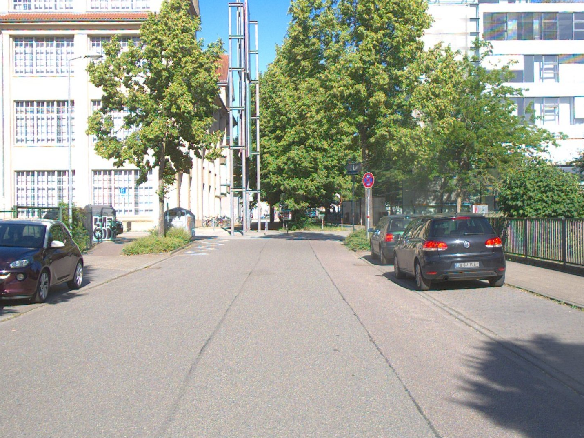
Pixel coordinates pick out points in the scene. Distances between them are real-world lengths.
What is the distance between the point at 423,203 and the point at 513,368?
46275 millimetres

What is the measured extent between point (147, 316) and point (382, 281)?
260 inches

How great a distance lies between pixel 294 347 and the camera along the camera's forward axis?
7.55m

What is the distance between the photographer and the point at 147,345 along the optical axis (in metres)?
7.90

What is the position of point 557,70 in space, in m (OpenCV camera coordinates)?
(21.52, -11.49, 52.97)

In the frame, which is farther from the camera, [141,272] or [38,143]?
[38,143]

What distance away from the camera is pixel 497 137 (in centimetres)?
4462

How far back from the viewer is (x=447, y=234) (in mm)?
12805

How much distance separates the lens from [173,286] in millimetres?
14810

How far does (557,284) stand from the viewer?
1266cm

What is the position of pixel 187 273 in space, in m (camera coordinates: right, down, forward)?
(-2.84, 1.41, 18.09)

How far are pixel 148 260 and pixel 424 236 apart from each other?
497 inches

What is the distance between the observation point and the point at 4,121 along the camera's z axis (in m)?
51.6

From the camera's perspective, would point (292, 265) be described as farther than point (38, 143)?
No

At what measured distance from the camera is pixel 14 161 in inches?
2047

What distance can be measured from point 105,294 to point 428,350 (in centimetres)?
821

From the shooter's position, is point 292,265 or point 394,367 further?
point 292,265

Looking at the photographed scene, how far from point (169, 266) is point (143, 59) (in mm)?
9396

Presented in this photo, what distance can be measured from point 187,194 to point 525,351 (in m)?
52.7

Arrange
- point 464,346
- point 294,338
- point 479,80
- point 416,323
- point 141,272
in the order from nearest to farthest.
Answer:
point 464,346 → point 294,338 → point 416,323 → point 141,272 → point 479,80

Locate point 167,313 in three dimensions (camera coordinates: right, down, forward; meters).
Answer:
(-1.97, 1.43, 10.52)

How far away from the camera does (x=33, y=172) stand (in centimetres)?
5231

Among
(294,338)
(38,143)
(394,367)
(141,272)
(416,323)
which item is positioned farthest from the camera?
(38,143)
